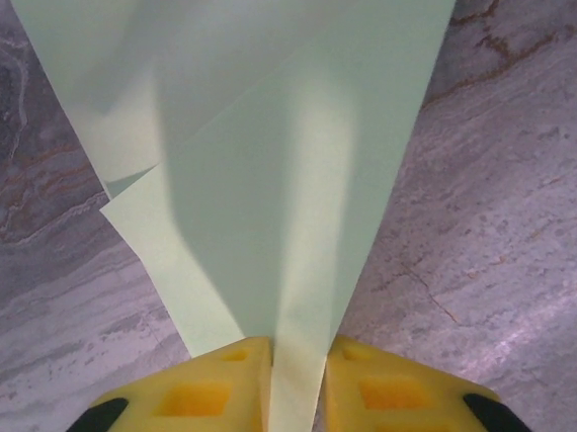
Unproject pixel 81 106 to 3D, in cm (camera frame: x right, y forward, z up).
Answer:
(-6.2, 11.7, 3.3)

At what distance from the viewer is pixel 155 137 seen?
114 millimetres

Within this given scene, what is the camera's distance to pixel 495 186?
0.333ft

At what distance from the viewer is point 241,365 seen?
75 millimetres

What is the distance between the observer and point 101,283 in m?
0.116

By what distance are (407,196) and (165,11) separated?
0.085 metres

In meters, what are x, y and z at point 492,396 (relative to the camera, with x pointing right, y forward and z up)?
(0.033, 0.064, -0.029)

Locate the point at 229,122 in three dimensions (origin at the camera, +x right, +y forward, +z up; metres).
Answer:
(-0.017, 0.111, 0.026)

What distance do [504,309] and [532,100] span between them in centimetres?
5.4

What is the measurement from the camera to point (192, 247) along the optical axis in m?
0.113

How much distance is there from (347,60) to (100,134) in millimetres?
74

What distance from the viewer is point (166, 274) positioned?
0.374 feet

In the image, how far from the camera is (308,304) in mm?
106

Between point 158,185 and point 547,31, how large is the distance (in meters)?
0.111

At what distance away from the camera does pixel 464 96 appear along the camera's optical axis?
102 millimetres

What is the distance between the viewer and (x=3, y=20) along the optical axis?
0.121m

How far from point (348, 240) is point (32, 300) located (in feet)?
0.316

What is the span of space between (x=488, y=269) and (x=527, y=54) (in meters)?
0.056
